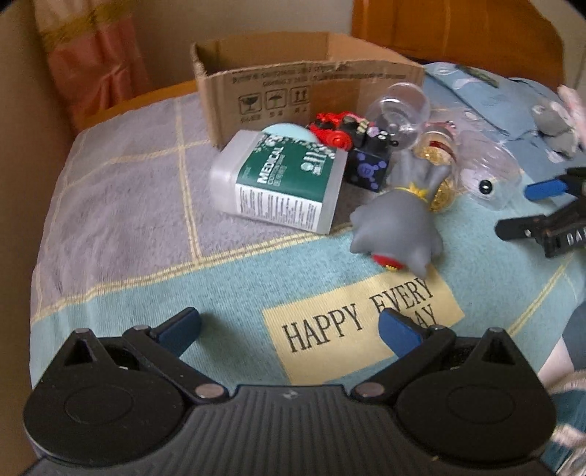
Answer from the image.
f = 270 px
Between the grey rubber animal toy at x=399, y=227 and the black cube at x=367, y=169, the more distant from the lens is the black cube.
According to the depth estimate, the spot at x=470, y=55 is 72.5 centimeters from the camera.
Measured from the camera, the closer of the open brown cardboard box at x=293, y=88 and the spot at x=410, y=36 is the open brown cardboard box at x=293, y=88.
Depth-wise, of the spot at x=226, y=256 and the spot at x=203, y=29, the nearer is the spot at x=226, y=256.
